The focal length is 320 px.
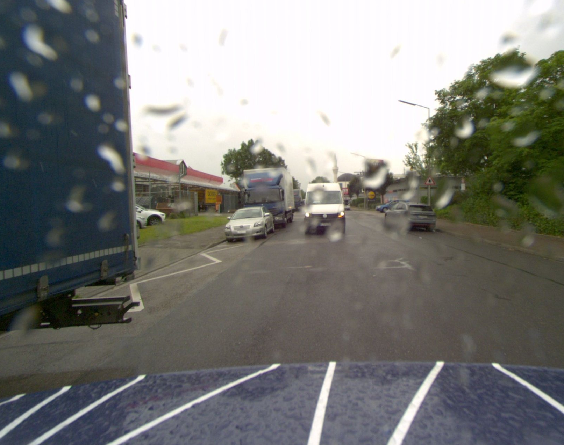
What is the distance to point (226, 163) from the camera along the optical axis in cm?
5130

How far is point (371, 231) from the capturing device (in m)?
16.2

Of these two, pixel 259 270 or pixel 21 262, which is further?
pixel 259 270

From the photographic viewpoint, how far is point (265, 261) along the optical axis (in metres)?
9.49

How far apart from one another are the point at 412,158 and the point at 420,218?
92.3 feet

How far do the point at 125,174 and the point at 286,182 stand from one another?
56.5ft

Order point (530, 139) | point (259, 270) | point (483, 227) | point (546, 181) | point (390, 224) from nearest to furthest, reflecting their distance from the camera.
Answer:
point (259, 270), point (546, 181), point (530, 139), point (483, 227), point (390, 224)

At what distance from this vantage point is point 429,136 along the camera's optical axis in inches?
782

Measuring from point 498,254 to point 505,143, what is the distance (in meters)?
6.59

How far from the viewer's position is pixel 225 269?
880 cm

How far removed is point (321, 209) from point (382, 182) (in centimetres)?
3523

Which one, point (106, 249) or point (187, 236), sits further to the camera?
point (187, 236)

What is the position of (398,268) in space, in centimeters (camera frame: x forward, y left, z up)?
(735, -284, -111)

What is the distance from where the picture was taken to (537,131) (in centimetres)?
1208

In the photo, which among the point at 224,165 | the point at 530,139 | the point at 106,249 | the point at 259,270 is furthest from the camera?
the point at 224,165

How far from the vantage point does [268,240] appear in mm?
14617

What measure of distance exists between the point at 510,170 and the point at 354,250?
32.1 ft

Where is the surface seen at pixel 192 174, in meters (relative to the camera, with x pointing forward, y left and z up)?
(73.92, 18.75, 10.79)

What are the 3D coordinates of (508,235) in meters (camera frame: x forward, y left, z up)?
(12.42, -9.84, -0.61)

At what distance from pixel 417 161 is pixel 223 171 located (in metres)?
27.6

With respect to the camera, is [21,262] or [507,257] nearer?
[21,262]

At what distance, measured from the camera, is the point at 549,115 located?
37.2 ft

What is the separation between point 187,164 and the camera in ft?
232
